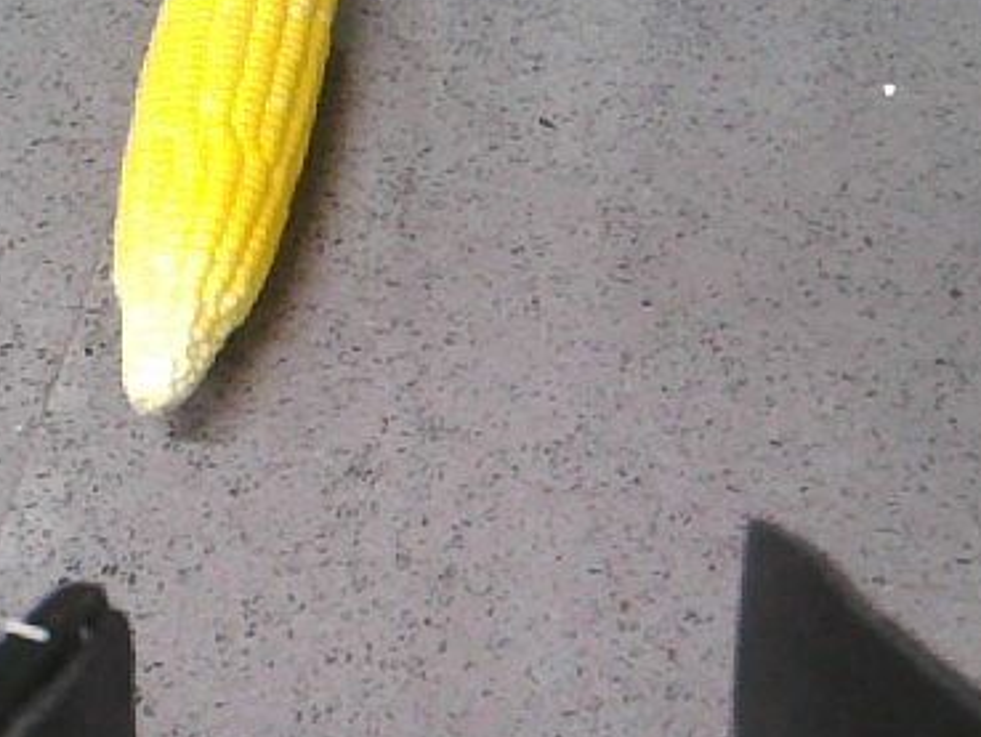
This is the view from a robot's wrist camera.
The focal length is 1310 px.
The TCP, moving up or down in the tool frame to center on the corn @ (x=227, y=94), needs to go 0.2 cm up.
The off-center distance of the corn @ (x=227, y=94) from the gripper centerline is 5.5 cm to the left.
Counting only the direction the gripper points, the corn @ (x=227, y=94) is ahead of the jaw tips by 24.8 cm.
